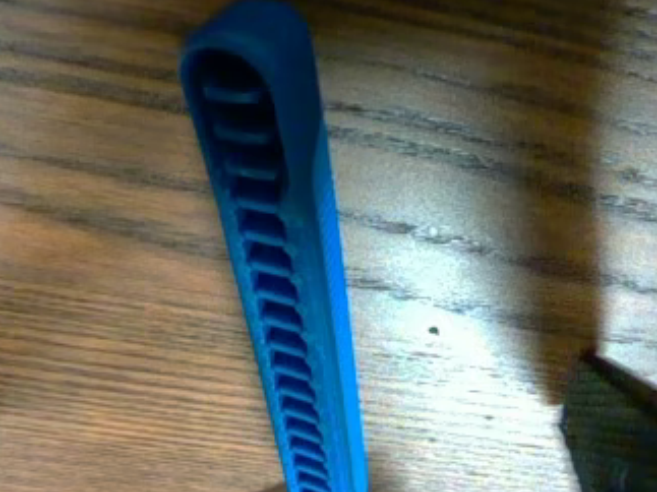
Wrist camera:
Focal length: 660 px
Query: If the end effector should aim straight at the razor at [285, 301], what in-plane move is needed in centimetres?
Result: It needs 0.2 cm right and 2.6 cm up.
